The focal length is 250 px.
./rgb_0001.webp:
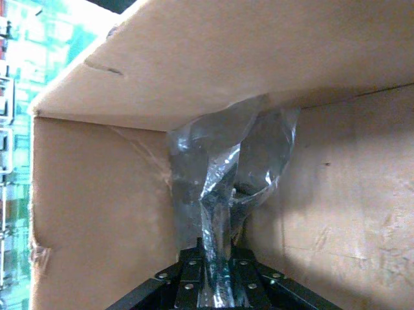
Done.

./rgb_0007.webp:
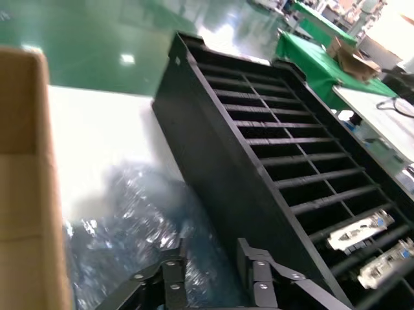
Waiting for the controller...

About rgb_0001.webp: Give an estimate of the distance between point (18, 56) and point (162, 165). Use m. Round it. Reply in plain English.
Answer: Best guess: 4.96 metres.
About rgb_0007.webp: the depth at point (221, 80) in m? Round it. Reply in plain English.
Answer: Estimated at 0.47 metres.
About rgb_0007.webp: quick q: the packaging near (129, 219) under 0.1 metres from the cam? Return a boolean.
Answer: False
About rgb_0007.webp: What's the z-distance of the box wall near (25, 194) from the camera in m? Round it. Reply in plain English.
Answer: Roughly 0.31 metres.
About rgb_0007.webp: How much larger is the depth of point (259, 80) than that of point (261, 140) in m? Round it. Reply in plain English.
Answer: About 0.17 metres.
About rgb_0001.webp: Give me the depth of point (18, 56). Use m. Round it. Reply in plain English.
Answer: I'd say 3.98 metres.
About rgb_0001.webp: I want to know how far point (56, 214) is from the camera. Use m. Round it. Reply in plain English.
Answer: Approximately 0.20 metres.
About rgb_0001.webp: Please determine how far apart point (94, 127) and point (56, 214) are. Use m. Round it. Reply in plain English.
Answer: Close to 0.08 metres.
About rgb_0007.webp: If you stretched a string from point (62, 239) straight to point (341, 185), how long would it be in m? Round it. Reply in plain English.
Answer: Looks like 0.43 metres.
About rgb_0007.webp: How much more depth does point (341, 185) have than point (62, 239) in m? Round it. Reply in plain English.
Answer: My estimate is 0.28 metres.
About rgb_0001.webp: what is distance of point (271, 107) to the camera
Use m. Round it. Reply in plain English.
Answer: Somewhere near 0.20 metres.
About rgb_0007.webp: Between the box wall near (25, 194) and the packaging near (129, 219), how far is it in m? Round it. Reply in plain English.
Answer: 0.13 metres or so.
